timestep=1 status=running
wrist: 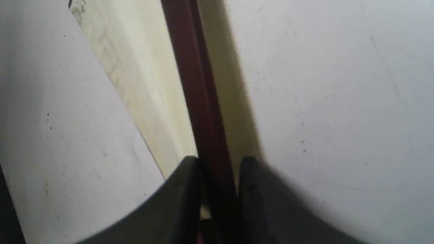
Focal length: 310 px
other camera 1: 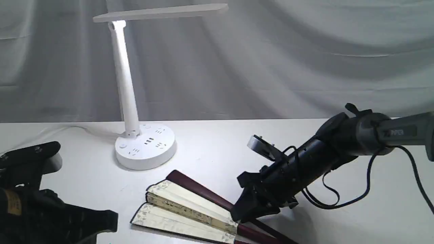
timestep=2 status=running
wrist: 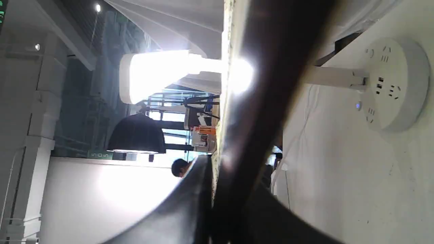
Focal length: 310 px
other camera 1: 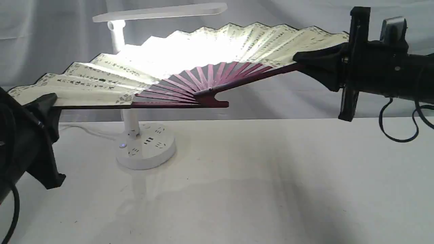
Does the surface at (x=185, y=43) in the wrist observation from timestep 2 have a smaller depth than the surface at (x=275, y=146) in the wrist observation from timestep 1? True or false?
False
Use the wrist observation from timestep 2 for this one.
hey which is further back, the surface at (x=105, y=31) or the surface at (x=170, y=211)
The surface at (x=105, y=31)
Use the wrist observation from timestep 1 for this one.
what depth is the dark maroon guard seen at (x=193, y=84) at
11.0 centimetres
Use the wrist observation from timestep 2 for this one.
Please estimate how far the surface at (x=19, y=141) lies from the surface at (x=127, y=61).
419.3 centimetres
